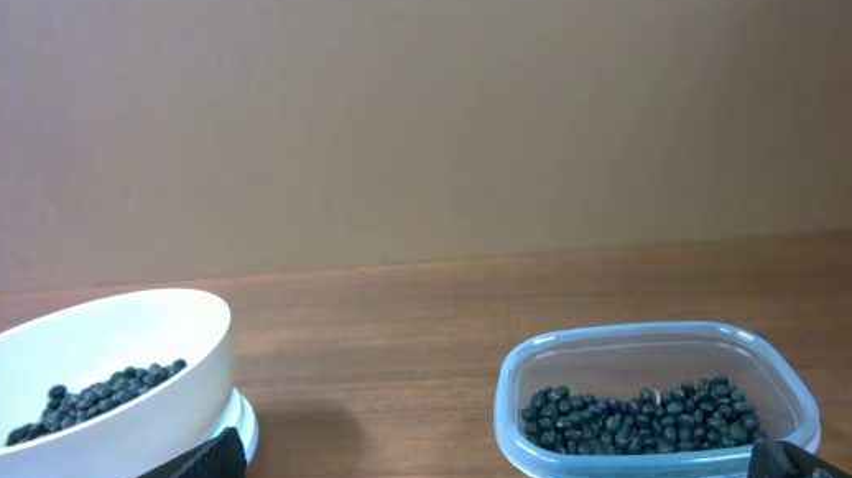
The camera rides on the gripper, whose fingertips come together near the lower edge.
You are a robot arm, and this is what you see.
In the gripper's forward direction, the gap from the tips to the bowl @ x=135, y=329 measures 259 millimeters.
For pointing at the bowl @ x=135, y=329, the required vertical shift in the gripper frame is down.
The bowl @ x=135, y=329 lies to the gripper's left.
